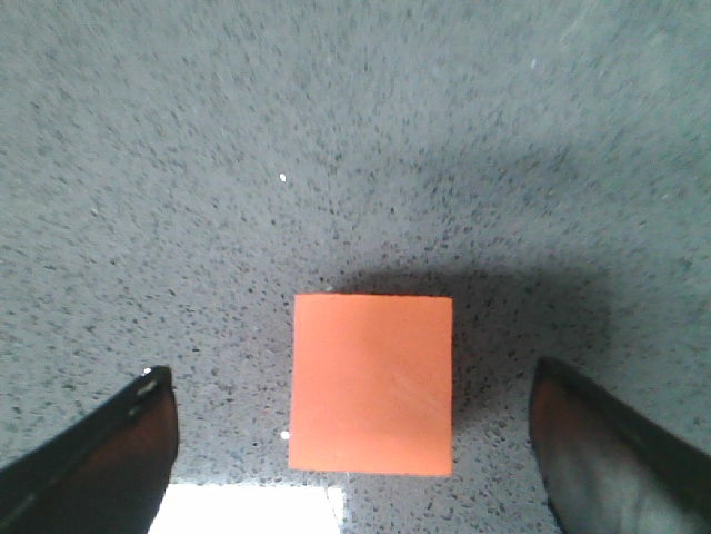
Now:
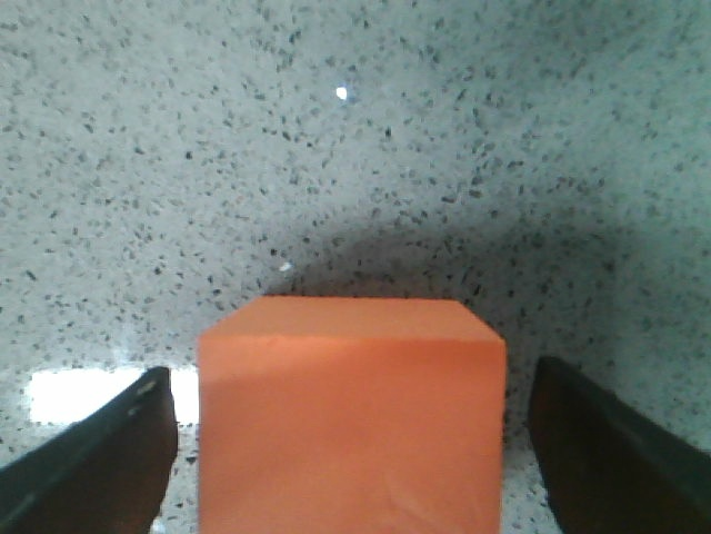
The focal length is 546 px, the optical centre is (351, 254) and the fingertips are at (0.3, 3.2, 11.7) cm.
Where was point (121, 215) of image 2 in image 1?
[230, 256]
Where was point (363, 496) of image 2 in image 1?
[379, 377]
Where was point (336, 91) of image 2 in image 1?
[361, 187]
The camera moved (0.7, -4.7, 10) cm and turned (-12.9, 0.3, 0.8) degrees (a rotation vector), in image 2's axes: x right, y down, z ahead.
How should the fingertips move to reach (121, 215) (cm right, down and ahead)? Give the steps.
Match in image 1: (230, 256)
Lens distortion: small
With the camera's turn undone = (230, 256) rotated by (12.9, -0.3, -0.8) degrees = (223, 133)
Parallax in x = 223 − 121 = 102 px
Pixels from centre = 223 − 351 = -128 px
Depth = (focal length × move right − pixels from centre × move ahead) / parallax = (546 × 0.7 − (-128) × 10) / 102 = (382.2 − (-1280)) / 102 = 1662.2 / 102 = 16.3 cm
Right of the camera = (x − centre x) × depth / focal length = (121 − 351) × 16.3 / 546 = -6.9 cm
Down from the camera = (y − centre y) × depth / focal length = (215 − 254) × 16.3 / 546 = -1.2 cm
From the fingertips = (right, down, depth) − fingertips = (-6.9, -1.2, 16.3) − (0.3, 3.2, 11.7) = (-7.2, -4.4, 4.6) cm
Between the fingers? no
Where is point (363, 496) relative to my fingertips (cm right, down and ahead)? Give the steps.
Match in image 1: (379, 377)
Lens distortion: small
With the camera's turn undone = (379, 377) rotated by (12.9, -0.3, -0.8) degrees = (376, 252)
Parallax in y = 252 − 496 = -244 px
Pixels from centre = 252 − 254 = -2 px
Depth = (focal length × move down − pixels from centre × move ahead) / parallax = (546 × (-4.7) − (-2) × 10) / (-244) = (-2566.2 − (-20)) / (-244) = -2546.2 / (-244) = 10.4 cm
Right of the camera = (x − centre x) × depth / focal length = (363 − 351) × 10.4 / 546 = 0.2 cm
Down from the camera = (y − centre y) × depth / focal length = (496 − 254) × 10.4 / 546 = 4.6 cm
From the fingertips = (right, down, depth) − fingertips = (0.2, 4.6, 10.4) − (0.3, 3.2, 11.7) = (-0.1, 1.4, -1.3) cm
Between the fingers? yes
